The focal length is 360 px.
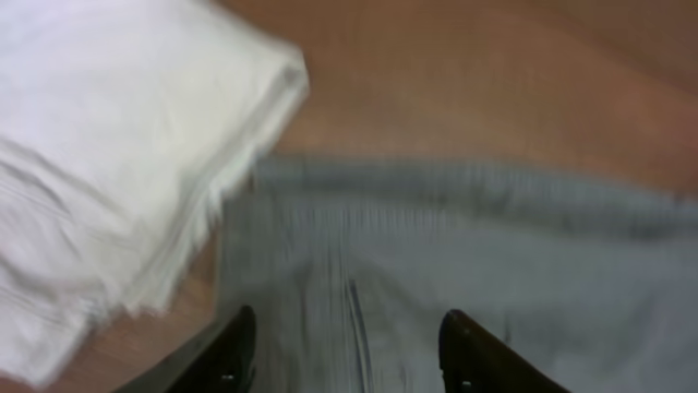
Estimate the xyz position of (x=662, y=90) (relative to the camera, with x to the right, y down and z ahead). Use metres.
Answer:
(0.334, -0.115, 0.375)

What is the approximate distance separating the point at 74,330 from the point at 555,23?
1.618 feet

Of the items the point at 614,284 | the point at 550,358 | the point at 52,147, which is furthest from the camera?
the point at 614,284

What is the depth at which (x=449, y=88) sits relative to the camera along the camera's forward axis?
0.336 m

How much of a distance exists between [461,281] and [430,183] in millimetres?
88

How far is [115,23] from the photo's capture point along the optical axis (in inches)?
10.02

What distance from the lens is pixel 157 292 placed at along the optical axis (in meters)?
0.257

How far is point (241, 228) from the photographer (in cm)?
24.9

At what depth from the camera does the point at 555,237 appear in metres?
0.323

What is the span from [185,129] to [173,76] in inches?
1.62

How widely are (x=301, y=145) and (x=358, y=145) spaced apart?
49mm

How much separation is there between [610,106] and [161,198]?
1.392 feet

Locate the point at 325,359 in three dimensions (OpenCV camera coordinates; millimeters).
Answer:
(-17, 109, 237)

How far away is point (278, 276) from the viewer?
0.817 ft

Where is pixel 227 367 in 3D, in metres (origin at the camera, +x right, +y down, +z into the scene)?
(-0.027, 0.037, 0.076)

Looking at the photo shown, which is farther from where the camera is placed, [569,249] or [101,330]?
[569,249]

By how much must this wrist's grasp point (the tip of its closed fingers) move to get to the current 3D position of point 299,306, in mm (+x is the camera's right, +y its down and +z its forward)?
(-34, 42, 151)

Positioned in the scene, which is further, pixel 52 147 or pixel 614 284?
pixel 614 284

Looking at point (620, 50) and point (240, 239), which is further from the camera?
point (620, 50)

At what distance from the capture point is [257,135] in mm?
288

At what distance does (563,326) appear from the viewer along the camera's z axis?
309 millimetres

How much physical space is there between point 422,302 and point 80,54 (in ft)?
1.003

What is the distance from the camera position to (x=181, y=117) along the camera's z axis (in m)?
0.246

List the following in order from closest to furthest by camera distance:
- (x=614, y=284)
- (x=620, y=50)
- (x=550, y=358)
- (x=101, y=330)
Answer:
(x=101, y=330), (x=550, y=358), (x=614, y=284), (x=620, y=50)

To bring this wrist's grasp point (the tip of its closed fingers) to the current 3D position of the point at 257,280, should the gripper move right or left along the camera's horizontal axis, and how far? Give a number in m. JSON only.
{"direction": "left", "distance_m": 0.063}

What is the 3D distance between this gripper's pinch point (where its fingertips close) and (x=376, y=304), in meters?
0.162

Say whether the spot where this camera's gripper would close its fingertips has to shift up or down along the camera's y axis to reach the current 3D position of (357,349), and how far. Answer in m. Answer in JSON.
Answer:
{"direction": "down", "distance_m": 0.068}
